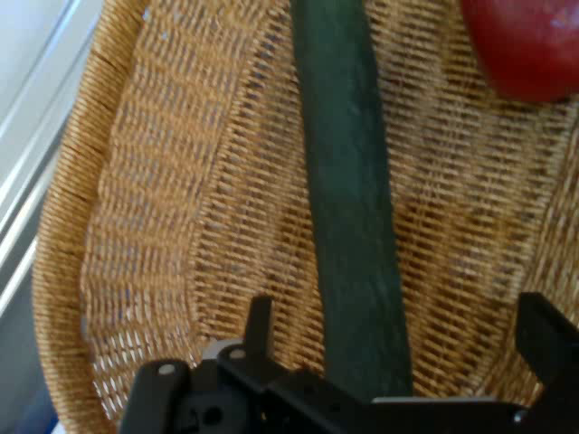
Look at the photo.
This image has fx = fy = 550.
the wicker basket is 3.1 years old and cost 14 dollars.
depth from camera for the spot at pixel 44,299
Report lengths in centimeters. Reply in plain English.
In this image, the depth of the spot at pixel 44,299 is roughly 25.8 centimeters.
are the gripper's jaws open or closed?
open
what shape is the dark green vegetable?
long and narrow
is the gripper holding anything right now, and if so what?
nothing
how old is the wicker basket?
3.1 years
